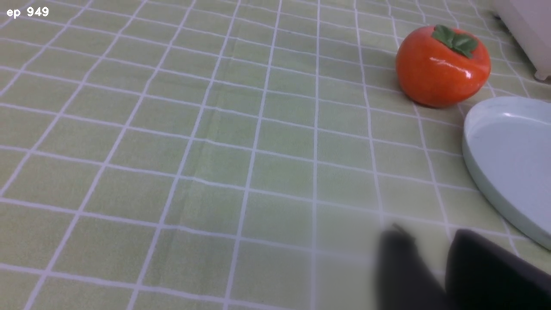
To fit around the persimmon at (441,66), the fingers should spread 8 cm.
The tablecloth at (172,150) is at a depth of 26 cm.
